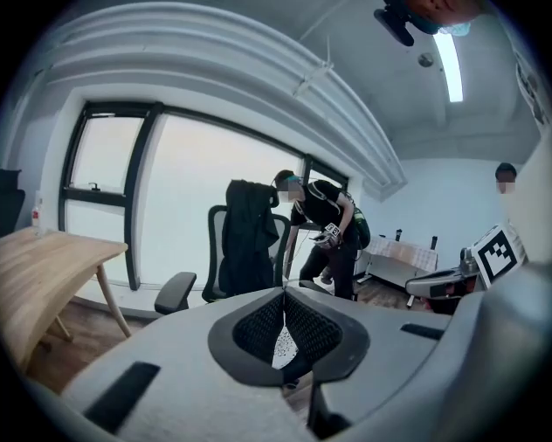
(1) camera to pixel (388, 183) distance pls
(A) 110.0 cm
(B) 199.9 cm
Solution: (B) 199.9 cm
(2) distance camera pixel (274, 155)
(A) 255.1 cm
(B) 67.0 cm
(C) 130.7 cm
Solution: (C) 130.7 cm
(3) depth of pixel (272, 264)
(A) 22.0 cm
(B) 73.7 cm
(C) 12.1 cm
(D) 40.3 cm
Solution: (B) 73.7 cm
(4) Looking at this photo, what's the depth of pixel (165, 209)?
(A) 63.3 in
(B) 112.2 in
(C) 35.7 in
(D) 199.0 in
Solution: (C) 35.7 in
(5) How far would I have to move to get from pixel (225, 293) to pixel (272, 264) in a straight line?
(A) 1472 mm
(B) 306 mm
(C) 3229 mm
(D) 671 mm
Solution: (B) 306 mm
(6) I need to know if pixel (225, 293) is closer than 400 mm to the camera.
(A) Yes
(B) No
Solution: (B) No
